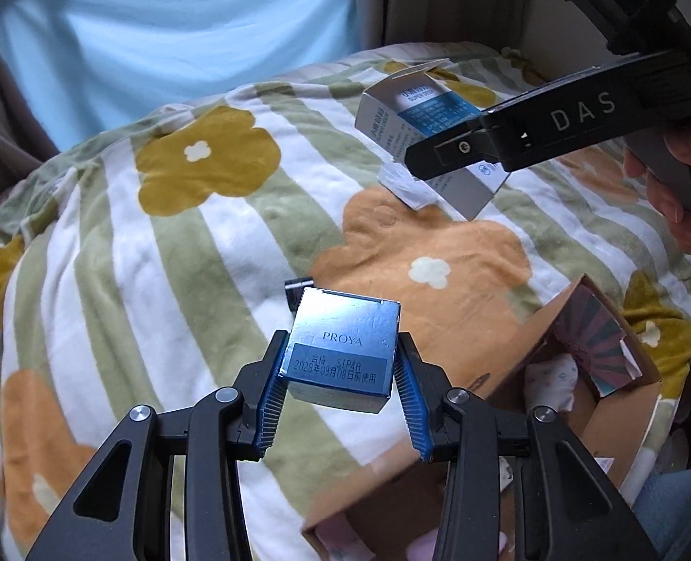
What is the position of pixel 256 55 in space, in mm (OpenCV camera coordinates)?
(-279, -699, 713)

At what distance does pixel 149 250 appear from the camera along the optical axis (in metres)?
0.312

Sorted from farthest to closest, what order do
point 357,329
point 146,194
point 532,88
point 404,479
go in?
point 532,88
point 146,194
point 404,479
point 357,329

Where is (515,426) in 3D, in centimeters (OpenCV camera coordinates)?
(4.6, 4.1, 6.6)

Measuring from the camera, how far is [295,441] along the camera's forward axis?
0.790 feet

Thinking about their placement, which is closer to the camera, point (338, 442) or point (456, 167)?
point (456, 167)

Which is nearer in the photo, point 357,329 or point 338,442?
point 357,329

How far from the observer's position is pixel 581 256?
1.070ft

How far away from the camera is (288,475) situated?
22.3cm

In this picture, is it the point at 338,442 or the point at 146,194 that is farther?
the point at 146,194

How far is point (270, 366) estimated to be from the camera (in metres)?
0.091

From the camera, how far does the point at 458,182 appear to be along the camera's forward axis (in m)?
0.130

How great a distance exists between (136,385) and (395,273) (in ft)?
1.021

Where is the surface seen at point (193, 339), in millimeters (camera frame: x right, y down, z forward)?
(-162, 65, 290)

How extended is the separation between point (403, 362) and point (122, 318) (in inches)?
12.70

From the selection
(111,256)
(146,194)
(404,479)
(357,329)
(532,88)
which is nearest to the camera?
(357,329)

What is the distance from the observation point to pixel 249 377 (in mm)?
85

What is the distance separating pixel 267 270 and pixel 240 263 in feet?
0.107

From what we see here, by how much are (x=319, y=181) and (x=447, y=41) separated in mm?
946

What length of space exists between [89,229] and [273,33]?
78.6 centimetres

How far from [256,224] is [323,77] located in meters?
0.491

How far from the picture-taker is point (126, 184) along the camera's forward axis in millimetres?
400

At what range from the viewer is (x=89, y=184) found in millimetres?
383
